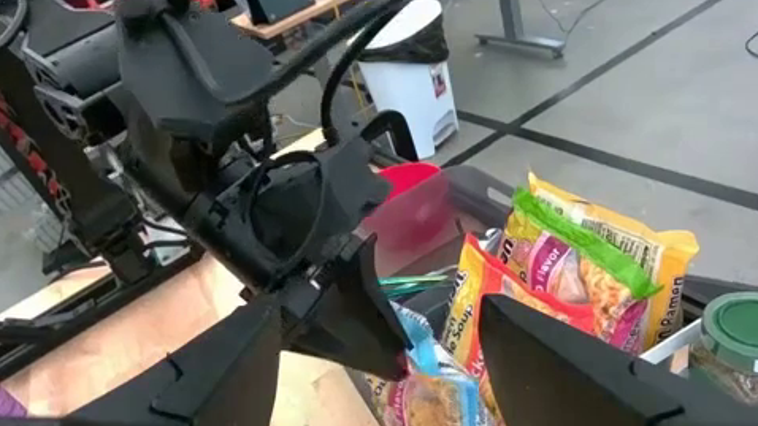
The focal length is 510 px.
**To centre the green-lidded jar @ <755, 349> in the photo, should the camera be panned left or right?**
right

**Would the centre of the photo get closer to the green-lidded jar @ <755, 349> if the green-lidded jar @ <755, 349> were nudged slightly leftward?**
yes

